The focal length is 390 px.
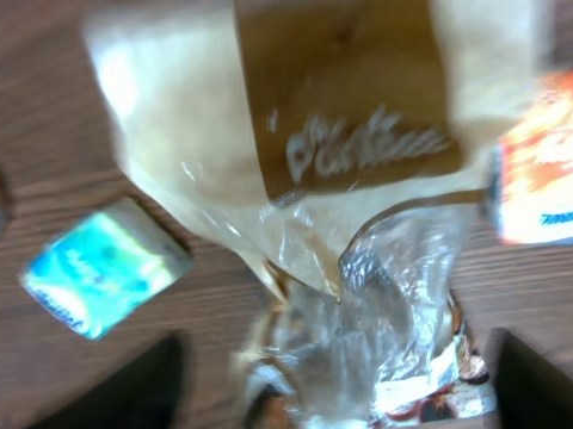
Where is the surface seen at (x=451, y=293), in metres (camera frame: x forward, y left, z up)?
(0.212, -0.094, -0.045)

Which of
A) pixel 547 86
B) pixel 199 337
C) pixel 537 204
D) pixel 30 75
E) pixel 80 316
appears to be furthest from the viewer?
pixel 199 337

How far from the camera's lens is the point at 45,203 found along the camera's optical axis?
0.224m

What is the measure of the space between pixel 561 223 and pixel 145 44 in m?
0.203

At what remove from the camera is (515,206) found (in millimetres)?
162

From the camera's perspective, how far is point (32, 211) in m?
0.228

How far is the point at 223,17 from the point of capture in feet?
0.556

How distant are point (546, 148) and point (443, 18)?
0.069m

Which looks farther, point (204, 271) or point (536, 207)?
point (204, 271)

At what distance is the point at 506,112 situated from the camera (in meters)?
0.146

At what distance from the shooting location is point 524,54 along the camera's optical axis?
15.6 centimetres

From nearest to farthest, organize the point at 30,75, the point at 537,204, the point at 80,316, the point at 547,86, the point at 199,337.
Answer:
the point at 547,86, the point at 537,204, the point at 30,75, the point at 80,316, the point at 199,337

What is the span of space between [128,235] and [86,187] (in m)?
0.045

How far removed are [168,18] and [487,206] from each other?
0.572 feet

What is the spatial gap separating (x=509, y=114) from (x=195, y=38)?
5.38 inches

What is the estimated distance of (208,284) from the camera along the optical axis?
0.766 ft

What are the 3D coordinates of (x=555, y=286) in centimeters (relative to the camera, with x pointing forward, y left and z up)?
(20.2, -14.9, -4.0)

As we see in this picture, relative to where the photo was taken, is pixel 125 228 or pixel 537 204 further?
pixel 125 228

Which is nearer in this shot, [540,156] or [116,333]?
[540,156]

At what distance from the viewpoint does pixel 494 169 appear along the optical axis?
6.27 inches

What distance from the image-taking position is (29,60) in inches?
7.53

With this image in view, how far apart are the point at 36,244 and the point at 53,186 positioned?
0.043m

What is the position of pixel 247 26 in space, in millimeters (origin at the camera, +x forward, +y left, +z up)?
(168, 16, 81)
